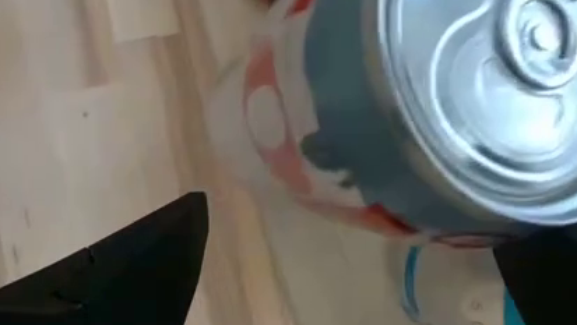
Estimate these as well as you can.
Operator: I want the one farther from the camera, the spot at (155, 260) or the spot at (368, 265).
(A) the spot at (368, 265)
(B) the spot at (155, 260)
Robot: A
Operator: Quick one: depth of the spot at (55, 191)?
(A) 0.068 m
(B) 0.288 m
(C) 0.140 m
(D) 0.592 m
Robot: B
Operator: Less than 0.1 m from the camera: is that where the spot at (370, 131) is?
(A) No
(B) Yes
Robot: B
